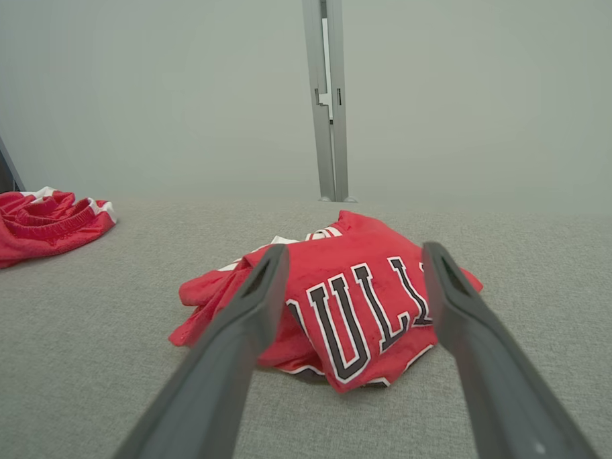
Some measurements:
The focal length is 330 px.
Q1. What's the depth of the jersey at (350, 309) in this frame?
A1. The distance from the camera to the jersey at (350, 309) is 21.3cm.

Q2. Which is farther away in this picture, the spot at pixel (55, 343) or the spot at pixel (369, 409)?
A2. Between the spot at pixel (55, 343) and the spot at pixel (369, 409), the object deeper in the scene is the spot at pixel (55, 343).

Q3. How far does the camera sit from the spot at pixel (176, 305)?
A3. The range from the camera to the spot at pixel (176, 305) is 32.1cm.

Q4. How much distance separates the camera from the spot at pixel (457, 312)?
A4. Looking through the camera, the spot at pixel (457, 312) is about 7.6cm away.

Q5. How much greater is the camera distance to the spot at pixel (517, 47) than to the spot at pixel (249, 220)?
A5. Measured from the camera, the spot at pixel (517, 47) sits behind the spot at pixel (249, 220) by 12.3cm.

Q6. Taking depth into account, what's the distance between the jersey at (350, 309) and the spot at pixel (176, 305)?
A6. The direct distance between the jersey at (350, 309) and the spot at pixel (176, 305) works out to 18.4cm.

